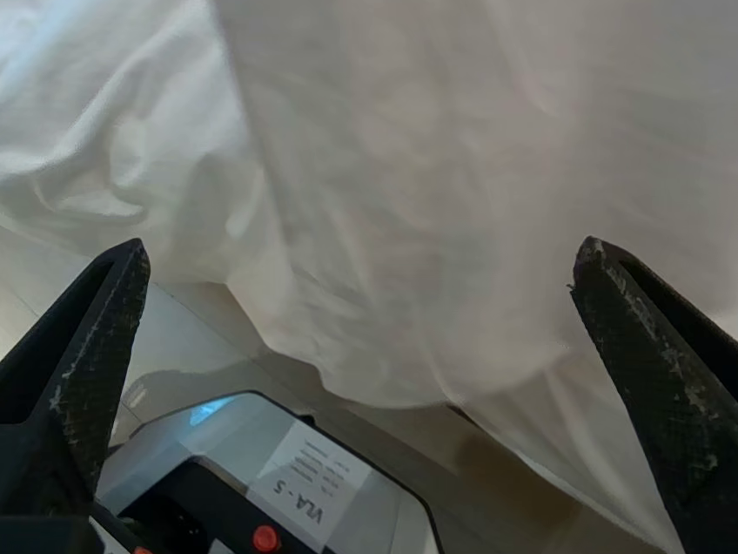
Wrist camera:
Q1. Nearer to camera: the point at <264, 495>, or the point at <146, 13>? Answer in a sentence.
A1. I'd say the point at <146, 13>.

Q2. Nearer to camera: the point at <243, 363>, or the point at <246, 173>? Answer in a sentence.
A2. I'd say the point at <246, 173>.

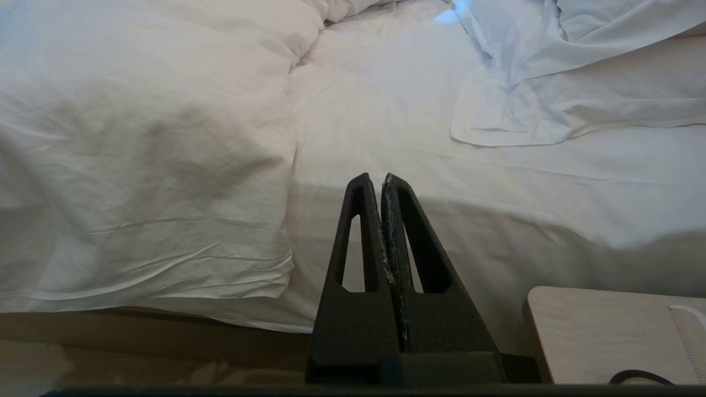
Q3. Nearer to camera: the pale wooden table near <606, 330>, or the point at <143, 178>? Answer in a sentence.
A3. I'd say the pale wooden table near <606, 330>.

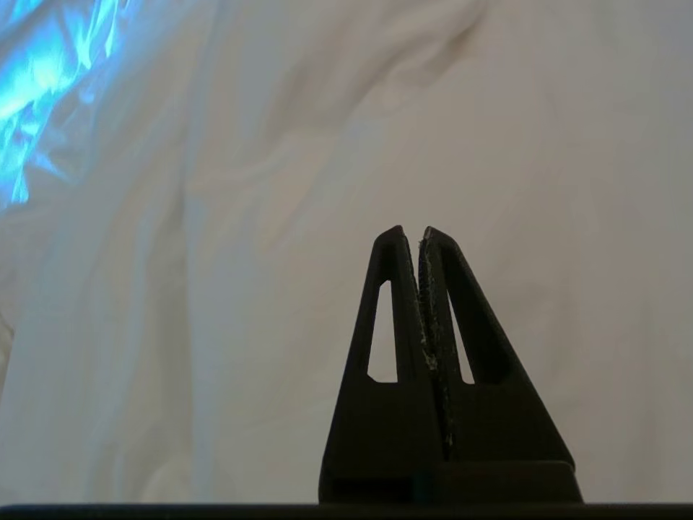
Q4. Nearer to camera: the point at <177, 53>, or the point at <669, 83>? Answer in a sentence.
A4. I'd say the point at <669, 83>.

